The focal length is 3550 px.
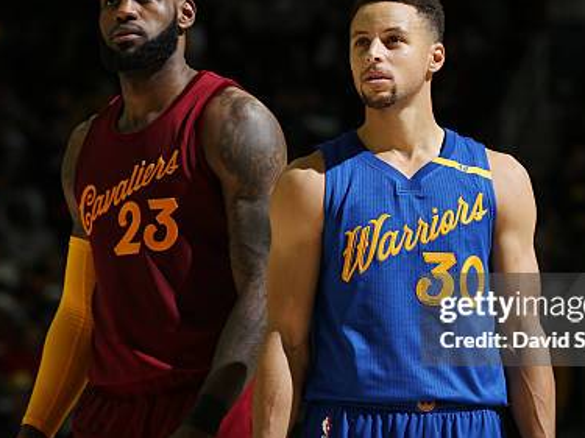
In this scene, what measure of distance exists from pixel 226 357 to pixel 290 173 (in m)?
0.58

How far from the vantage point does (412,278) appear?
10.1 m

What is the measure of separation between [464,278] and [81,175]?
61.3 inches

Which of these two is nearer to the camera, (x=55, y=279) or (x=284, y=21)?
(x=55, y=279)

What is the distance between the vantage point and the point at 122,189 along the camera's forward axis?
35.3 feet

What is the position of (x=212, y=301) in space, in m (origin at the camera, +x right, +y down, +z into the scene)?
(-0.24, 0.24, 10.50)

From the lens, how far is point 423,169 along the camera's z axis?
33.8 ft

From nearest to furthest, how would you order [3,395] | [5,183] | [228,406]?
1. [228,406]
2. [3,395]
3. [5,183]

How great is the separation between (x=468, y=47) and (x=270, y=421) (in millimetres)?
21334

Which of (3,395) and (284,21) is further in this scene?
(284,21)

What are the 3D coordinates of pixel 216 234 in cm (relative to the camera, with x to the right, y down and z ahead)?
(-23, 5, 1054)

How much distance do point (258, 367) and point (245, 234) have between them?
1.53 ft

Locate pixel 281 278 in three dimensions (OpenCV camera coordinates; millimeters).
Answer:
(-31, 169, 10126)

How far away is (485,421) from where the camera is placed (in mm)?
10042

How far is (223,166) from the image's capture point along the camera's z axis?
34.3 feet

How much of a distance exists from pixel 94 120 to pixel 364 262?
1.63 m

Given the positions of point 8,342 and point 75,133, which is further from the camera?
point 8,342

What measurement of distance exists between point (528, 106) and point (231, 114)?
2022 centimetres

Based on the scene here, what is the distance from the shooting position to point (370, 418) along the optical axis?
9976 mm

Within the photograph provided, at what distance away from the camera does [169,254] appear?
34.5 feet

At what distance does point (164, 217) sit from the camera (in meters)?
10.6

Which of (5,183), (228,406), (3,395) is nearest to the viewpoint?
(228,406)

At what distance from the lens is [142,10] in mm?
10747
